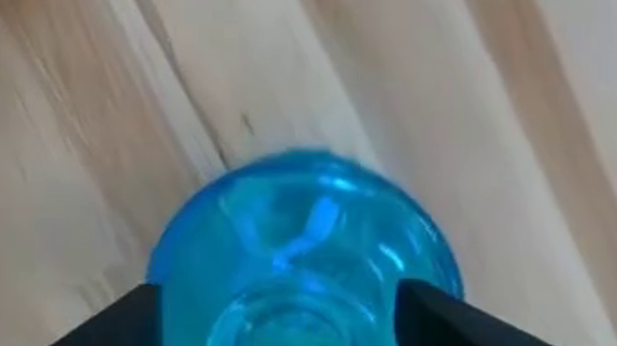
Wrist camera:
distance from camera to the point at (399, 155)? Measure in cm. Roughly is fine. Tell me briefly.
The point at (399, 155) sits about 20 centimeters away.
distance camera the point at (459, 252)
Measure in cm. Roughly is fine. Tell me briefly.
Depth: 21 centimeters.
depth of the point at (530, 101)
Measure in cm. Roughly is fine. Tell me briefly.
The depth is 20 centimeters.
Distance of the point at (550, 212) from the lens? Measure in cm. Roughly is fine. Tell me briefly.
Maybe 20 centimeters.
